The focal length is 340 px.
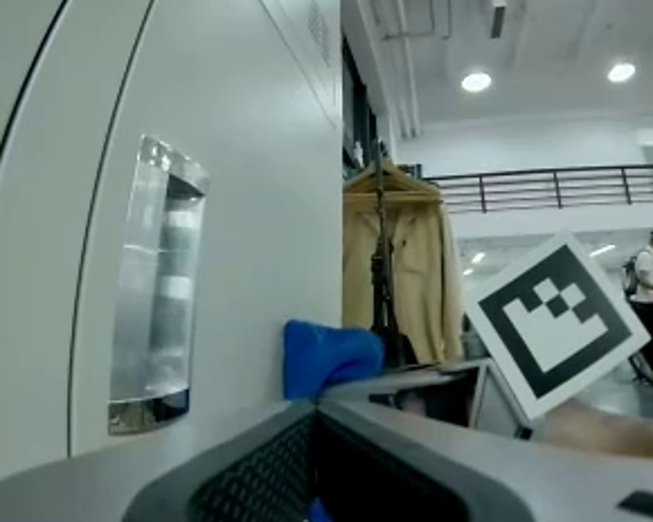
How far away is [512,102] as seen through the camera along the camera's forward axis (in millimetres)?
5463

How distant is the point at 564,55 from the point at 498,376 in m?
6.496

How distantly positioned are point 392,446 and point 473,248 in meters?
5.619

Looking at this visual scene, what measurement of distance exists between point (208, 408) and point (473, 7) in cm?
555.0

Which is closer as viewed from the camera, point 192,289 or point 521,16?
point 192,289

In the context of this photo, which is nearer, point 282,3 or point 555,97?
point 282,3

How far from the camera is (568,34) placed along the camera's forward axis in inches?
153.41

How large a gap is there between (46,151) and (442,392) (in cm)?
19.6

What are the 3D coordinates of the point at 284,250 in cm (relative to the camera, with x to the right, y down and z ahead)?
(-2.9, -0.7, 23.2)

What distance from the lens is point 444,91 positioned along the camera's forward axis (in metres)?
5.444

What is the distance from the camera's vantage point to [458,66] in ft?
16.026

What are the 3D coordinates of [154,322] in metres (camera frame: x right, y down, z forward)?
(-0.063, 0.024, 0.117)

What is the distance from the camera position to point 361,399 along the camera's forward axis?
0.190m

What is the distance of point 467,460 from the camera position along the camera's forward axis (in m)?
0.071

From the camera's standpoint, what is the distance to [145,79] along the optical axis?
0.108m

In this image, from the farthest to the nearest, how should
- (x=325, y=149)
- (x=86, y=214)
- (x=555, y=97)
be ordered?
(x=555, y=97) > (x=325, y=149) > (x=86, y=214)

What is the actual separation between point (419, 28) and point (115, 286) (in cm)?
556.6

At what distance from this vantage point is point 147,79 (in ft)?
0.358

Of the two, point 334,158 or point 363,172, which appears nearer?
point 334,158

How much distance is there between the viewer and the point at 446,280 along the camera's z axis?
4.099ft

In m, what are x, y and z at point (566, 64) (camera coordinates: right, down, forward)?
(3.999, -3.160, 4.421)

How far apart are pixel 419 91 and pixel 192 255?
6.467m

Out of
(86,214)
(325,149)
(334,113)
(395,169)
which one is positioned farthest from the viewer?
(395,169)
